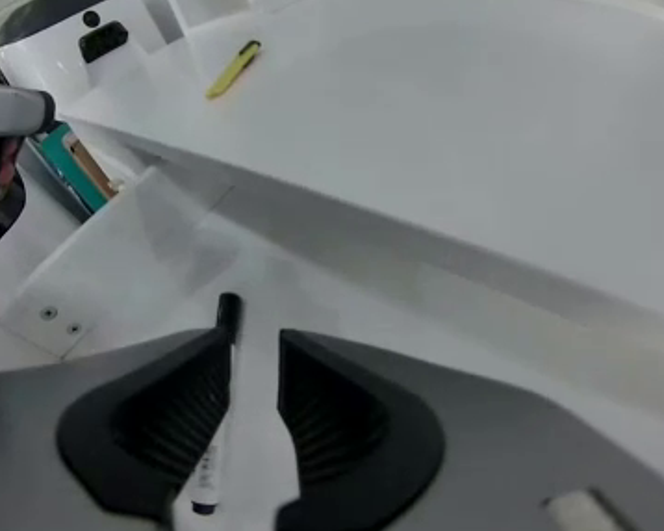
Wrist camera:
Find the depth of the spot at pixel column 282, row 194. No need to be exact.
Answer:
~10 centimetres
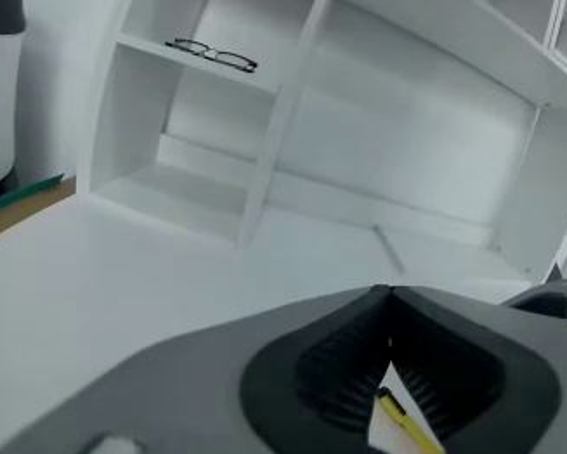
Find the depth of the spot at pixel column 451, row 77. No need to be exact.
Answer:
~48 centimetres
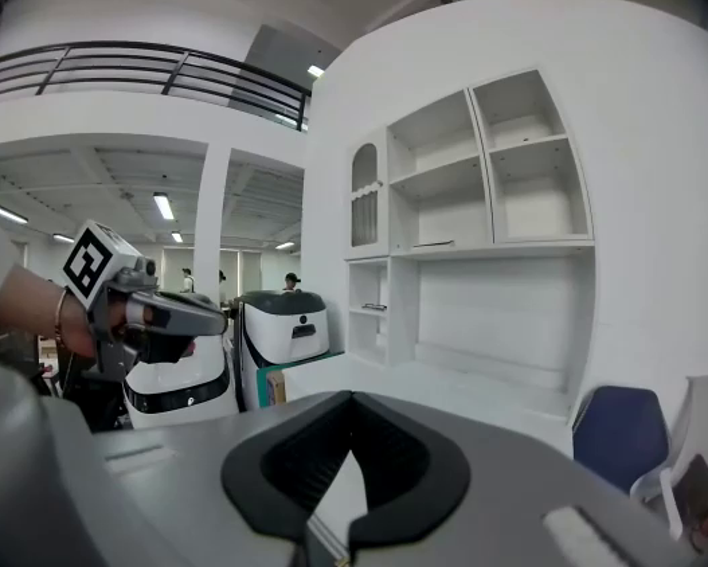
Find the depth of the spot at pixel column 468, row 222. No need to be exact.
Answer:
~81 centimetres
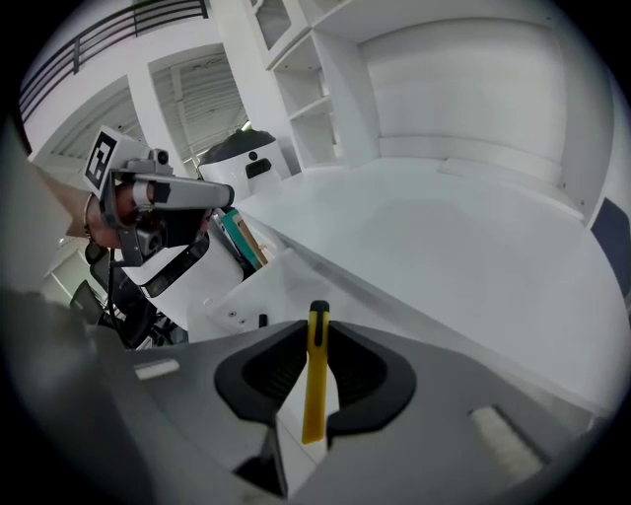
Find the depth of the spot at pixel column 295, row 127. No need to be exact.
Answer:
~55 centimetres
